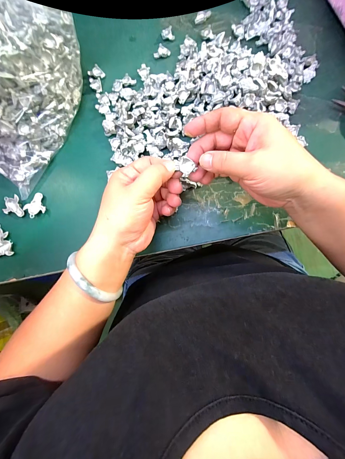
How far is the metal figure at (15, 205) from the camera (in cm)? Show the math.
Endpoints: (16, 194), (16, 215)
True size ~ 3.0 cm
Size in the image = 215 - 194 = 21 px
Focal length ~ 220 px
Depth = focal length * true size / size in the image = 220 * 3.0 / 21 = 31.4 cm
